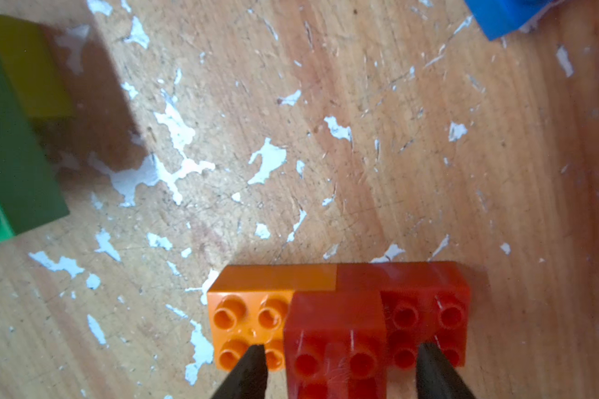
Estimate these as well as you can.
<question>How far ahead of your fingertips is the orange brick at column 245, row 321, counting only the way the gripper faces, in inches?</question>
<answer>Around 0.8 inches.</answer>
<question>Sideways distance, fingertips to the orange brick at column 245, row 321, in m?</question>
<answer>Left: 0.037 metres.</answer>
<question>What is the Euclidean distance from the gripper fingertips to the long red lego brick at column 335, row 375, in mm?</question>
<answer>Around 5 millimetres.</answer>
